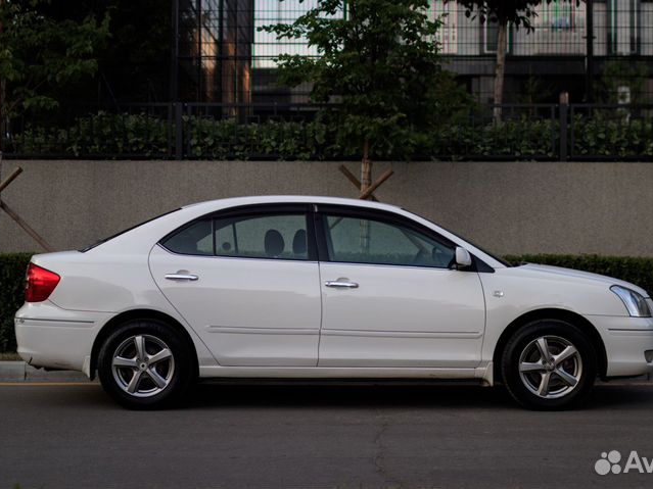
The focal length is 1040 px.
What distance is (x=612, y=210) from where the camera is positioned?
1479cm

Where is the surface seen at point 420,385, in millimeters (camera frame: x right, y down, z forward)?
(849, 1274, 9376)

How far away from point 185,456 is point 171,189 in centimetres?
875

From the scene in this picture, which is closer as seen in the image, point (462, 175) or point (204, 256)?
point (204, 256)

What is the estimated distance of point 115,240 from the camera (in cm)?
808

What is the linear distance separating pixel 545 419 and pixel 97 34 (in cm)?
810

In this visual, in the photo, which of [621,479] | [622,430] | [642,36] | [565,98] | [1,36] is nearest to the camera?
[621,479]

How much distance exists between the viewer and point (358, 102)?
1305 centimetres

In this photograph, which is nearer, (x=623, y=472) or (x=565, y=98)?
(x=623, y=472)

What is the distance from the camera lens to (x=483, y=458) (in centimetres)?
634

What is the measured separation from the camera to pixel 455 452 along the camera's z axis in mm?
6517

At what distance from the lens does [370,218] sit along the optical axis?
26.9 feet

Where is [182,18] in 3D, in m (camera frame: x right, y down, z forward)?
(-2.62, -4.11, 18.91)

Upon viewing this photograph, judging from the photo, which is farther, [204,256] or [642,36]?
[642,36]

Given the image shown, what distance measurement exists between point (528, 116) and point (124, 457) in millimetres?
10230

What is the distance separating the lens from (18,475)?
594 centimetres

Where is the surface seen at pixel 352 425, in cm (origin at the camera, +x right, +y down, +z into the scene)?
(18, 131, 750)

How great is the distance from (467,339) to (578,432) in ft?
3.63

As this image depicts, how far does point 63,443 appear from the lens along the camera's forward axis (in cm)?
683

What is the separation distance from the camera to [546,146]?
14958 millimetres

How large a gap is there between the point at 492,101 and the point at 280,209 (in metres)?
15.6

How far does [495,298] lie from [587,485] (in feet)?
7.61

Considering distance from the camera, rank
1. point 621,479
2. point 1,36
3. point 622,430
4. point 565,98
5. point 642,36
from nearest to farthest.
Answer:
point 621,479 < point 622,430 < point 1,36 < point 565,98 < point 642,36
